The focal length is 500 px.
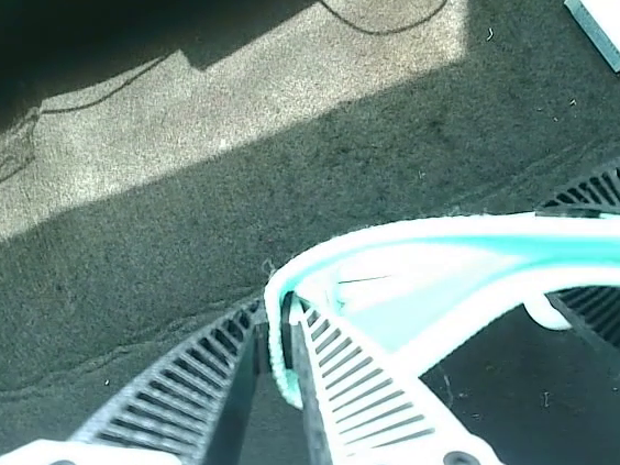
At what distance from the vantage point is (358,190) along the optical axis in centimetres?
30.7

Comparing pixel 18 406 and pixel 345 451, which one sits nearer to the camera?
pixel 345 451

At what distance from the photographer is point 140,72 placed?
32.8cm

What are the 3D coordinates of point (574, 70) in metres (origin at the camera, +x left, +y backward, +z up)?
(-0.158, -0.300, 0.097)

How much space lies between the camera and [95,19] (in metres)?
0.332

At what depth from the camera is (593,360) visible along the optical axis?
28.2cm

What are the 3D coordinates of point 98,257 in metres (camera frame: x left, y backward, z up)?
(0.137, -0.324, -0.016)

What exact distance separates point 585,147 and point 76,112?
320 mm

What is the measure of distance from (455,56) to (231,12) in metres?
0.145

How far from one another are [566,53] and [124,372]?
1.100 ft

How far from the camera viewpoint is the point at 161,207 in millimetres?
322

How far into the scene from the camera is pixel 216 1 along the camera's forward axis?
325 mm

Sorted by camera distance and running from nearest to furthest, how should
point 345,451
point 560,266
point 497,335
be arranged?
point 345,451 < point 560,266 < point 497,335

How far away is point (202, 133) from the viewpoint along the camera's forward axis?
0.323m

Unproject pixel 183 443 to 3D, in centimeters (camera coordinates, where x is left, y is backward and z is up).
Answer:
(2.2, -8.7, -3.6)

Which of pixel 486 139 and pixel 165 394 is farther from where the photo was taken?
pixel 486 139

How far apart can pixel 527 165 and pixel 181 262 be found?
0.720 ft

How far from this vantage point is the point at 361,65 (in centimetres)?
31.5

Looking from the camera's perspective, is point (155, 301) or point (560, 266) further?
point (155, 301)

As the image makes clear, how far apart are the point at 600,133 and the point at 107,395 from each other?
0.341 metres

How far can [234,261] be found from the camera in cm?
31.4

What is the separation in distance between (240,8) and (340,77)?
0.262 ft

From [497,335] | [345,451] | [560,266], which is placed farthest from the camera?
[497,335]
